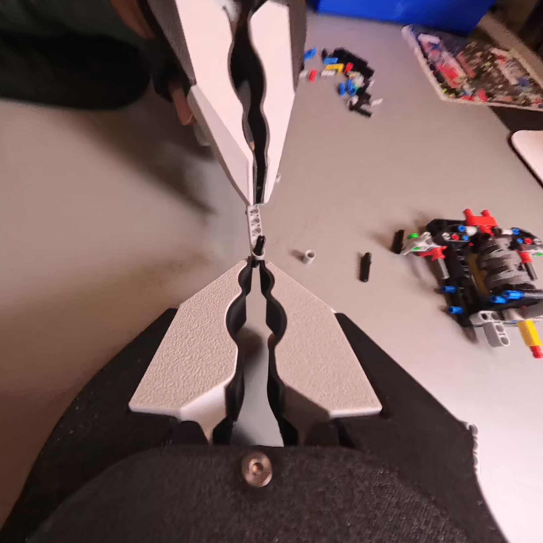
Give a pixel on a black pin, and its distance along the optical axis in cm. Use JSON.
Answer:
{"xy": [259, 245], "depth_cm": 14.7}

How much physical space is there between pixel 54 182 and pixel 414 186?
0.965 feet

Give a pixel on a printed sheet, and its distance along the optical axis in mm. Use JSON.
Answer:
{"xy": [487, 71], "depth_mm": 402}

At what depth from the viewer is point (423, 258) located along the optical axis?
0.216 metres

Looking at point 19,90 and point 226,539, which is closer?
point 226,539

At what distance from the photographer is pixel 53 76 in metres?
0.204

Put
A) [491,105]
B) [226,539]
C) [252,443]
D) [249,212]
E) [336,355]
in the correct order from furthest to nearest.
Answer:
[491,105] → [249,212] → [252,443] → [336,355] → [226,539]

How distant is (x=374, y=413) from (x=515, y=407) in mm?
180

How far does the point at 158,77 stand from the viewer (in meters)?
0.150

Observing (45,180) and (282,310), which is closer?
(282,310)

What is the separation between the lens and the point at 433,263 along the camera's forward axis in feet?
0.708

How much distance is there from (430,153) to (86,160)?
0.316m

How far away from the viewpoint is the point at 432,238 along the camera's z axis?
20.2 cm

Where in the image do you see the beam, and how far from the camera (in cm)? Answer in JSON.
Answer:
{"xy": [254, 221], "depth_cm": 16.2}

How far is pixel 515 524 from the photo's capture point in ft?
0.462

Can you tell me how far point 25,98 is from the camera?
20.6cm

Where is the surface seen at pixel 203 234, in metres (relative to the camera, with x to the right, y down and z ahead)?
(-0.049, -0.025, 0.185)

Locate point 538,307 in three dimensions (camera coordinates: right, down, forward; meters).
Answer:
(0.165, 0.023, 0.170)

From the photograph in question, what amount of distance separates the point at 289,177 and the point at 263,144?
77mm

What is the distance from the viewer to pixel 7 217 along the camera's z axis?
6.34 inches

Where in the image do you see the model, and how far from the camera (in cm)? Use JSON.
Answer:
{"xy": [487, 270], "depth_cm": 19.9}
